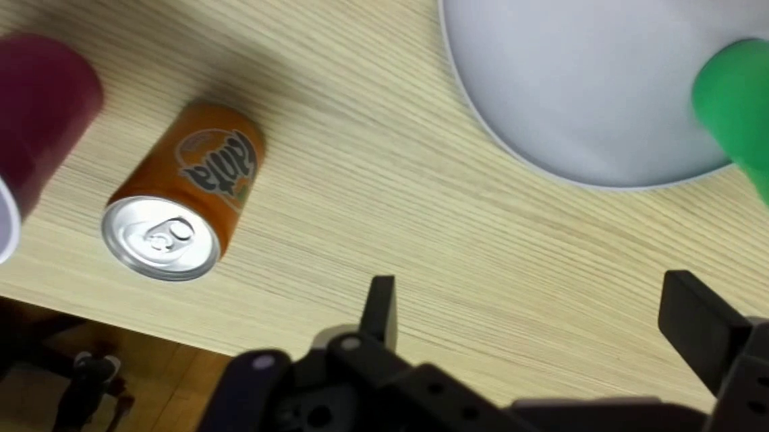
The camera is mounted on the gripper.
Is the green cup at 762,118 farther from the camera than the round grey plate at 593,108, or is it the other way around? round grey plate
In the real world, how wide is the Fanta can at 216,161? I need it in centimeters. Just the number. 5.6
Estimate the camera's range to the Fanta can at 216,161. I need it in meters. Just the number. 0.260
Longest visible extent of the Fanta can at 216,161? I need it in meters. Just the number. 0.111
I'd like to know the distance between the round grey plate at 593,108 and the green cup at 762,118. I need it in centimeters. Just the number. 9.8
